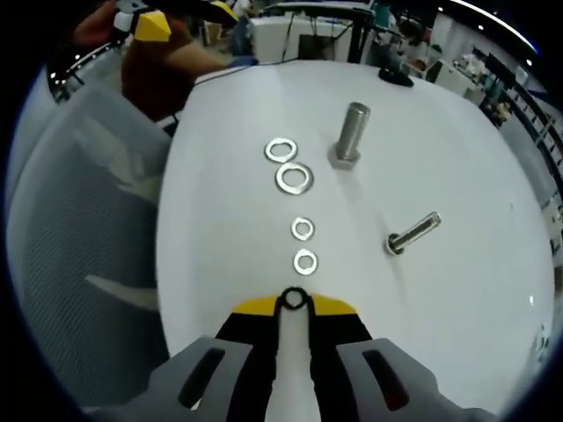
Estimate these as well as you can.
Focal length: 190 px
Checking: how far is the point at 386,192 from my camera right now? 16.7 centimetres or so.
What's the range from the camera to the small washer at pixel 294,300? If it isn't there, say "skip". About 12.5 centimetres from the camera.
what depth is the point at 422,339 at It's 10.2 centimetres away.
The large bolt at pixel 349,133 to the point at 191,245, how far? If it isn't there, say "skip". Just about 16.7 centimetres.
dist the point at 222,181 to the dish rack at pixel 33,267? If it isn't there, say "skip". skip
